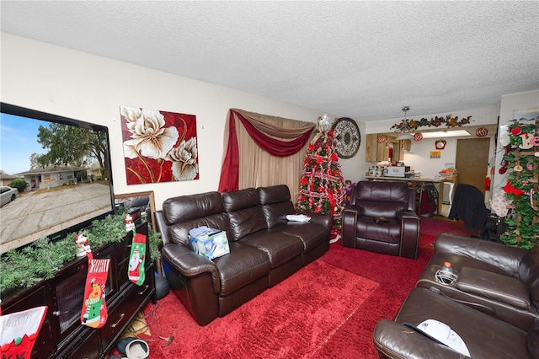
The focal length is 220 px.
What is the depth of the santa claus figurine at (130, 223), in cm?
180.6
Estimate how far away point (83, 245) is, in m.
1.322
